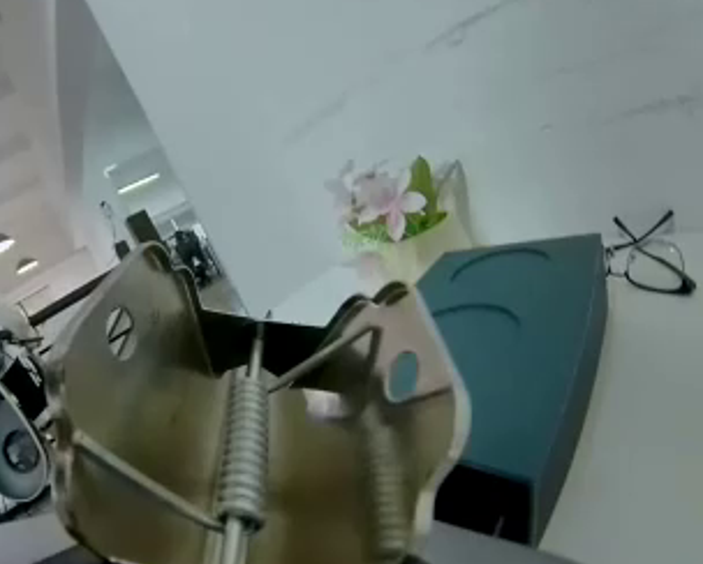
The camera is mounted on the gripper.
[INFO] less depth (the teal lid at <523, 336> vs point <56, 114>): The teal lid at <523, 336>
[INFO] depth to point <276, 107>: 66.6 cm
[INFO] depth difference (point <188, 172> farther than point <216, 100>): 27.2 cm
[INFO] point <49, 19> vs point <542, 213> nearer camera: Point <542, 213>
[INFO] point <306, 241> camera range: 82.4 cm
[INFO] point-to-point distance point <188, 172>–the teal lid at <523, 336>: 110.8 cm
